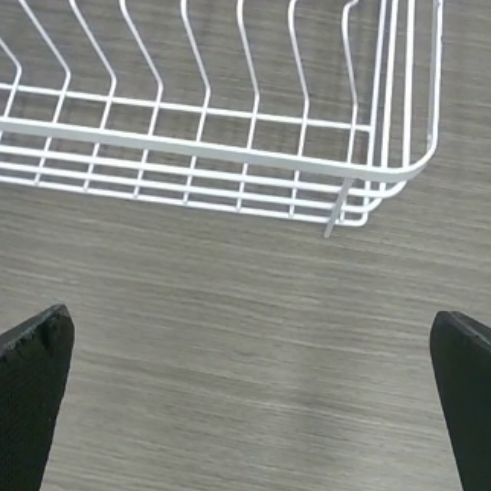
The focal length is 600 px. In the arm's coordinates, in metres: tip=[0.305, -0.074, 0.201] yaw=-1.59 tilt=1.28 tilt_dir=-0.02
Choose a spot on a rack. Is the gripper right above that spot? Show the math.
Rack: pixel (224, 48)
Spot straight below the gripper: (257, 423)
Error right in the picture ≈ -0.024 m
Error up in the picture ≈ 0.244 m
Picture right, in the arm's axes = (cos(yaw), sin(yaw)) = (cos(-1.59), sin(-1.59)) = (-0.019, -1.000)
Picture up, in the arm's axes = (-sin(yaw), cos(yaw)) = (1.000, -0.019)
Move = error right × picture right + error up × picture up = -0.024 × (-0.019, -1.000) + 0.244 × (1.000, -0.019) = (0.244, 0.019) m
New position = tip + move = (0.305, -0.074) + (0.244, 0.019) = (0.549, -0.055) m
Length of the move = √(0.244² + 0.019²) = 0.245 m
Lined up (within 0.02 m)? 0.245 ≥ 0.02, so no
